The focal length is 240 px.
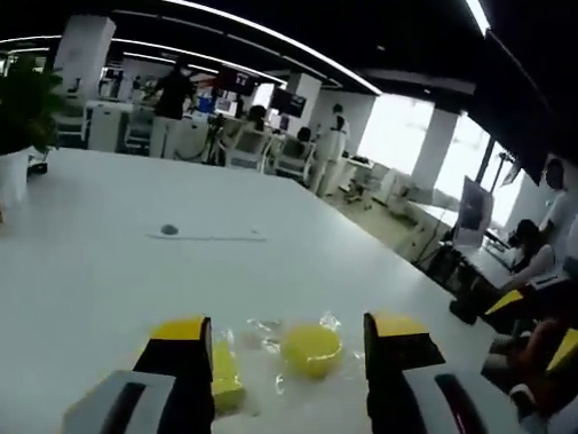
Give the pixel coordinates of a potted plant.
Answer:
[2, 126]

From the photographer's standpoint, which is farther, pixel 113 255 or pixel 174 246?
pixel 174 246

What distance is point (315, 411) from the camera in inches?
8.99

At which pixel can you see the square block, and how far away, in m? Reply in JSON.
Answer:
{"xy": [226, 376], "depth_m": 0.211}

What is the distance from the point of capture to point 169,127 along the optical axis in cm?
245.8

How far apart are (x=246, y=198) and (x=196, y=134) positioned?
249.8 cm

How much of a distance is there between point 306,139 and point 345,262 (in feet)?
8.849

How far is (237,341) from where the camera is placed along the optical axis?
304mm

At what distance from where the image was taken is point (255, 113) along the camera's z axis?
8.093ft

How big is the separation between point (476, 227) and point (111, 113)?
3.417 m

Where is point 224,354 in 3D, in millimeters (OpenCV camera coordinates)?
(-72, 157, 238)

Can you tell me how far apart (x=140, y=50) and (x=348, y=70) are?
4.979m

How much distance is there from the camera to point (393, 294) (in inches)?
21.27

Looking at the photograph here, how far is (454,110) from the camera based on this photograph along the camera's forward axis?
3759 millimetres

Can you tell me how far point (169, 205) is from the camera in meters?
0.592

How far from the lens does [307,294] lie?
45.4 centimetres

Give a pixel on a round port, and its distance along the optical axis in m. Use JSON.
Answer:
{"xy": [169, 230], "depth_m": 0.493}

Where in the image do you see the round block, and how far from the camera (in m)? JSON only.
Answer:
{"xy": [311, 347], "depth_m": 0.296}

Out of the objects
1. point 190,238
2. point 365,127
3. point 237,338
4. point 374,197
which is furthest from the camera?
point 365,127

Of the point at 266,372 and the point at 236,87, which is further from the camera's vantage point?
the point at 236,87

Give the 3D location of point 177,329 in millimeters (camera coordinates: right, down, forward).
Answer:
(-46, 47, 86)
